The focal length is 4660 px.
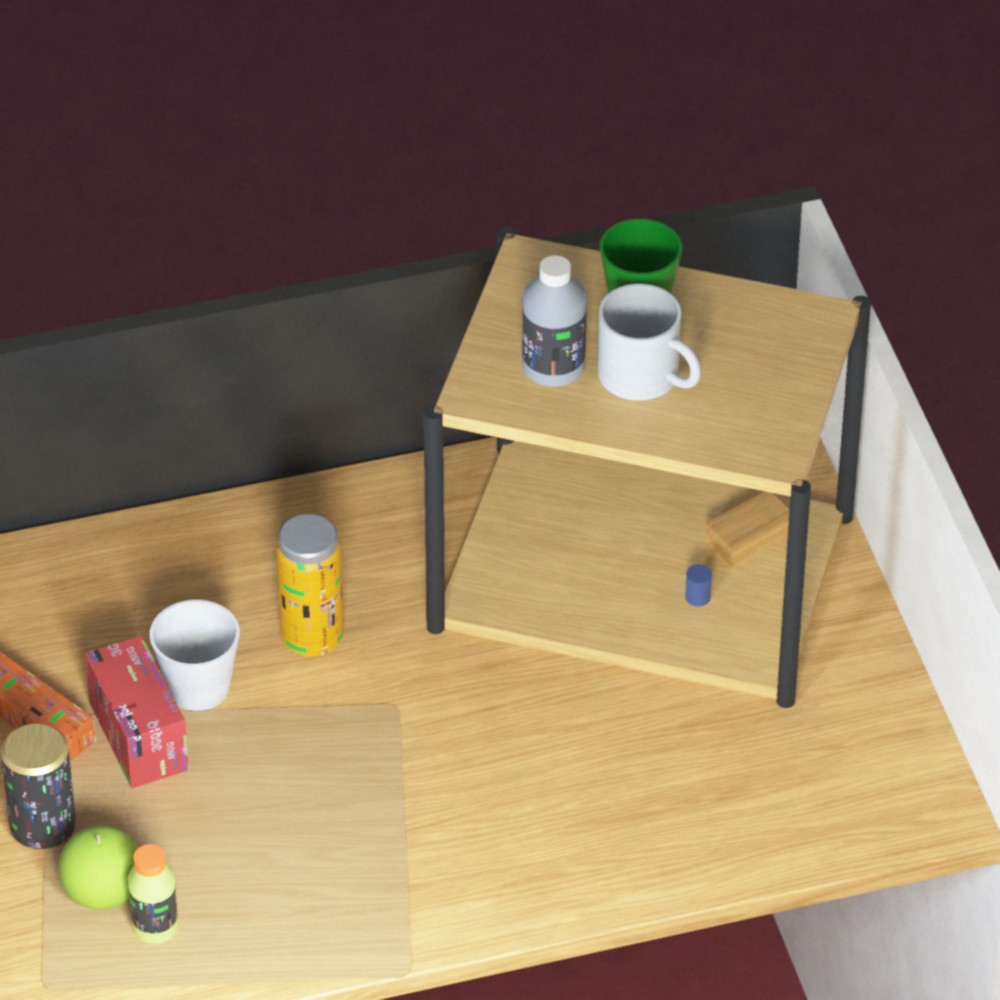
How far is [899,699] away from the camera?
15.584ft

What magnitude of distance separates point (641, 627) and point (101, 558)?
0.57 meters

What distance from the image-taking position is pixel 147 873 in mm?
4461

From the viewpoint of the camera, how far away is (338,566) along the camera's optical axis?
4.71 metres

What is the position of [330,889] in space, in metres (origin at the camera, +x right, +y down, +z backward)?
(-0.166, 0.382, -4.574)

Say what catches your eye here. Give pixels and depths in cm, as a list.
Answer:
- mug [642,343]: 454.4 cm
- can [38,786]: 453.3 cm

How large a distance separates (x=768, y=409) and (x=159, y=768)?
706 mm

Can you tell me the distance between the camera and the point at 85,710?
473.7 centimetres

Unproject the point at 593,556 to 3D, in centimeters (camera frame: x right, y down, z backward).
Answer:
(9.8, 5.9, -486.4)

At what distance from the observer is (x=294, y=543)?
15.380 feet

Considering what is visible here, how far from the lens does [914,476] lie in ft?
15.37

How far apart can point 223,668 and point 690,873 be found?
0.52m

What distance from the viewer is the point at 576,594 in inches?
190.04

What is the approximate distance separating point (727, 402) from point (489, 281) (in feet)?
0.96

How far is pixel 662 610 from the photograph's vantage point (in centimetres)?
481.2

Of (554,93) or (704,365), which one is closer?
(704,365)

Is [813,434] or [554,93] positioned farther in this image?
[554,93]
